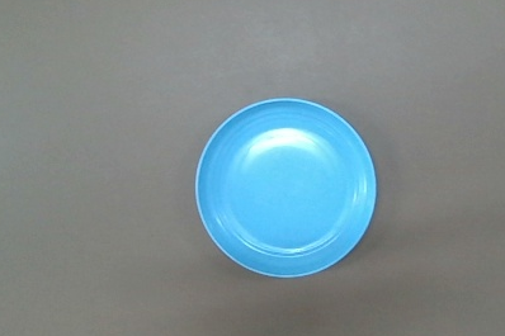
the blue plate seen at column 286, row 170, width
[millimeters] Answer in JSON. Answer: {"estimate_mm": 198}
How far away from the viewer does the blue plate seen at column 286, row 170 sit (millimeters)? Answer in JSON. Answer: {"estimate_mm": 558}
